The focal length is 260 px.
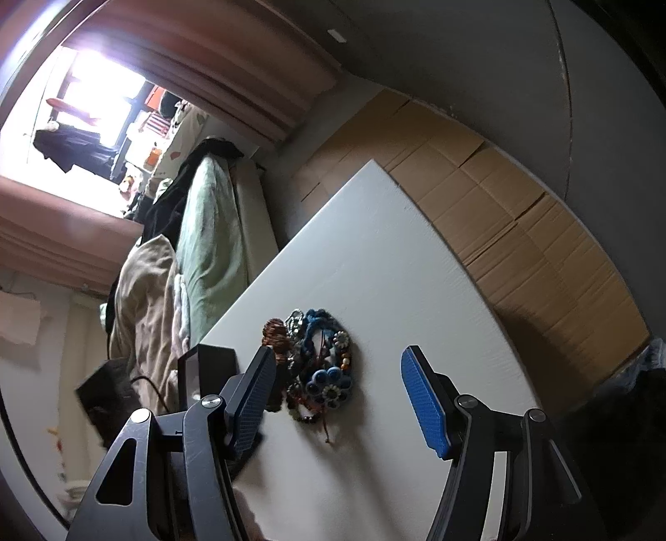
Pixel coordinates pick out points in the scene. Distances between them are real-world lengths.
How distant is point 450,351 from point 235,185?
1112 mm

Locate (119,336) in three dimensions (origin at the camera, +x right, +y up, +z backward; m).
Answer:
(-0.780, -0.179, -0.665)

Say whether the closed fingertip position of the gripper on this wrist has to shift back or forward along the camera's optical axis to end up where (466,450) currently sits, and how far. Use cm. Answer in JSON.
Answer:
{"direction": "back", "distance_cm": 7.5}

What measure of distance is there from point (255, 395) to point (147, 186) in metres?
1.922

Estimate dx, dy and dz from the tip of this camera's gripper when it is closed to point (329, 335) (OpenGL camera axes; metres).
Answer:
(-0.007, -0.006, -0.092)

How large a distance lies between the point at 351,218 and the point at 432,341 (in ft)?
0.472

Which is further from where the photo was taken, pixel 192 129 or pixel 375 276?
pixel 192 129

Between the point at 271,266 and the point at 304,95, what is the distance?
1.380 metres

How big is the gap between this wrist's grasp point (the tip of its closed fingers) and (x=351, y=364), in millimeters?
89

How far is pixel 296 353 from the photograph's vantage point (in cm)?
22.3

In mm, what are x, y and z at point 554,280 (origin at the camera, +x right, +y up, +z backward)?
(487, 13, -420)

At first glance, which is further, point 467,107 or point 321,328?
point 467,107

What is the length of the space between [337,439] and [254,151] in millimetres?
1674

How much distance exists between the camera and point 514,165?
0.524 metres

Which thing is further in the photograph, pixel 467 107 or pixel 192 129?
pixel 192 129

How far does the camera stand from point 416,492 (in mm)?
140

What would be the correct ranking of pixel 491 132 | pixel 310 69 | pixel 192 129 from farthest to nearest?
pixel 192 129
pixel 310 69
pixel 491 132

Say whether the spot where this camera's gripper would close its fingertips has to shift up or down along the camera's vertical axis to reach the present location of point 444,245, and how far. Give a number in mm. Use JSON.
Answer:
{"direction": "up", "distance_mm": 67}

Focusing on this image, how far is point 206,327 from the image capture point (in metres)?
0.495

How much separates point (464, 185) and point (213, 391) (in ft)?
2.447

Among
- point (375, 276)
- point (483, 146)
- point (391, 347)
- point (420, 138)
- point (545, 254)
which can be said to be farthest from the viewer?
point (420, 138)

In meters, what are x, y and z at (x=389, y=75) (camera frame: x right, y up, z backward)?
(0.218, 0.866, -0.774)

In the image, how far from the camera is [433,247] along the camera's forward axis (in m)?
0.184

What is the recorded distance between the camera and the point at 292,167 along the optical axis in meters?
1.250

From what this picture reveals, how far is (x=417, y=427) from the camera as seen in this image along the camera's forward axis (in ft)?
0.522

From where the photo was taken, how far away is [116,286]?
25.75 inches

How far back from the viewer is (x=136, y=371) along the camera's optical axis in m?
0.657
